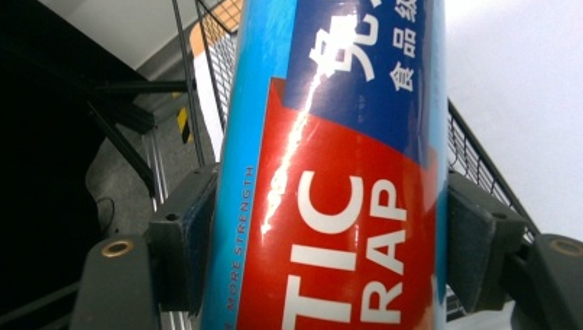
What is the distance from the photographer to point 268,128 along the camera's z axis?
0.07m

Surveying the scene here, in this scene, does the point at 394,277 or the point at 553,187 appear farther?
the point at 553,187

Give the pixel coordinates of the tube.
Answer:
(336, 171)

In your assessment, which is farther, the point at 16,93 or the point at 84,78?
the point at 84,78

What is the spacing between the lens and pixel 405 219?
6.4 centimetres

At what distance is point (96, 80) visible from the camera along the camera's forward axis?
1251 mm

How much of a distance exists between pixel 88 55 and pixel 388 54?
1459mm

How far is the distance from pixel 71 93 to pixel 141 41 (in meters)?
0.39

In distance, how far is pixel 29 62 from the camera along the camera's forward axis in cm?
101.9

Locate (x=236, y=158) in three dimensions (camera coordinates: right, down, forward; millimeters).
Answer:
(-12, -1, 70)

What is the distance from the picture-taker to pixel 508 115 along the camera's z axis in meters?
0.23

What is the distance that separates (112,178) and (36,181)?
28.2 cm

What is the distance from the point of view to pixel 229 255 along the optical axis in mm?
66

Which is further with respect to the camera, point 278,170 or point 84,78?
point 84,78

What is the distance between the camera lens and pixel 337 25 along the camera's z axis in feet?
0.22

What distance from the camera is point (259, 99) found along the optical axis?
6.9 cm

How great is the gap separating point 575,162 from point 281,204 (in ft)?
0.78

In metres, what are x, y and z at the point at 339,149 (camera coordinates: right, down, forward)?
(0.009, -0.003, 0.063)
